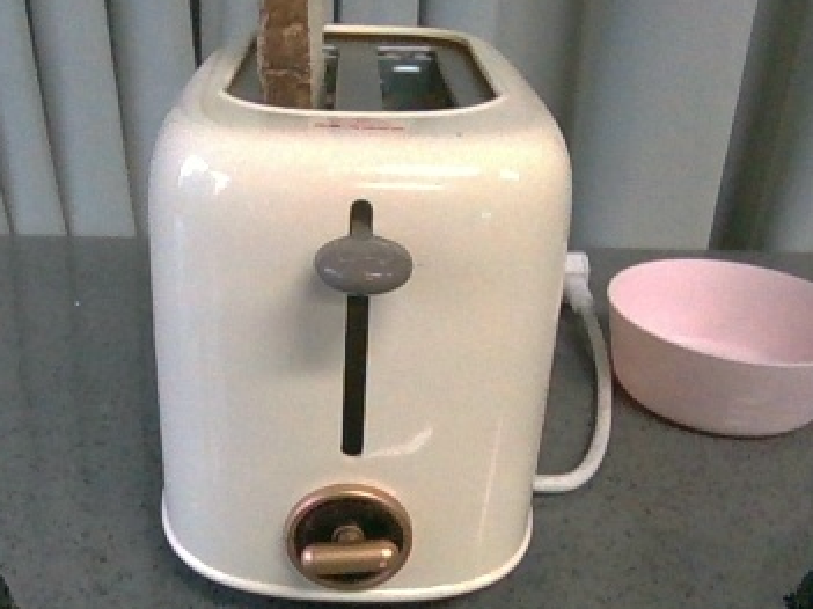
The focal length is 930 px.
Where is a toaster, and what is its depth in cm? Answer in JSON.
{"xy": [360, 253], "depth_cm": 22.5}
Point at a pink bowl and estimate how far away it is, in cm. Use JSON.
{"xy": [735, 378], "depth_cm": 38.9}
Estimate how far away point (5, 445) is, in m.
0.40
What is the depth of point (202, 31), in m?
0.55
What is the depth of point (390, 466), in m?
0.27
